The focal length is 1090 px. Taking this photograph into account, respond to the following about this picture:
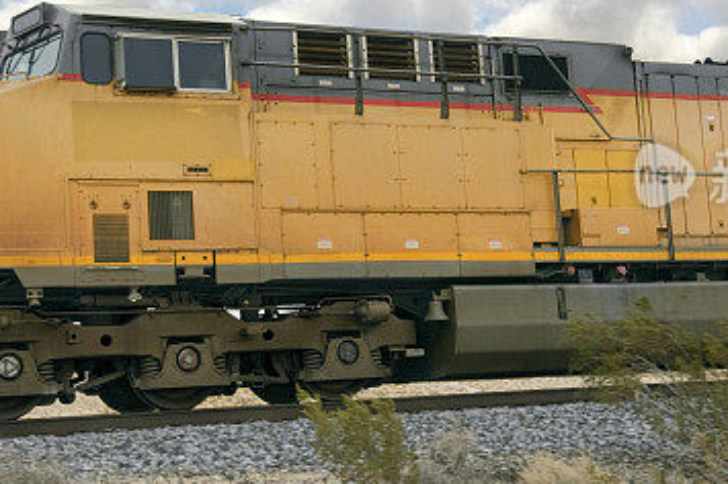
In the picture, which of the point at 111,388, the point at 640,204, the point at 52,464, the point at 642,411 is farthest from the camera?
the point at 640,204

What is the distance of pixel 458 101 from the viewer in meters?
12.1

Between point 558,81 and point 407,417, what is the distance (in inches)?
188

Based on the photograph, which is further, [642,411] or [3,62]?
[3,62]

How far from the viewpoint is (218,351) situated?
10.7 meters

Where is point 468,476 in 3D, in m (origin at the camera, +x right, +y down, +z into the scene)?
(0.76, 1.73, 8.29)

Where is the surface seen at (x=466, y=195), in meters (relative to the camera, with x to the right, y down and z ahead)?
(1.10, -0.51, 11.98)

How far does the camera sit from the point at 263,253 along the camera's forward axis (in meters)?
10.8

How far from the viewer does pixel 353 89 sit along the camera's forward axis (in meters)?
11.5

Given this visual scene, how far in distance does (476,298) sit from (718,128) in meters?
4.74

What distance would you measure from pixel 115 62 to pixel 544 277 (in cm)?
539

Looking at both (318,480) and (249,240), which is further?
(249,240)

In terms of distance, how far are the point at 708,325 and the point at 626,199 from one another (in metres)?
1.68

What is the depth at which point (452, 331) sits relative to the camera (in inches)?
455

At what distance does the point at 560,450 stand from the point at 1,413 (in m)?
5.04

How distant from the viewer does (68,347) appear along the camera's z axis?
10.0 m

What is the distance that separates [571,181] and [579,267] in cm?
99

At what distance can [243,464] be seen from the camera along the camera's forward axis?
8188 mm

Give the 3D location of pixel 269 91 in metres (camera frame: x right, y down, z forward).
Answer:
(-0.98, -1.56, 11.13)

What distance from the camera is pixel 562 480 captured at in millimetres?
7750

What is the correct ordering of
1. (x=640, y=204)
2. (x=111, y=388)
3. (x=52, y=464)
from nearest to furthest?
1. (x=52, y=464)
2. (x=111, y=388)
3. (x=640, y=204)

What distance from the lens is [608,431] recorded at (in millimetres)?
9837

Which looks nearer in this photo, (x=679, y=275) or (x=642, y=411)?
(x=642, y=411)
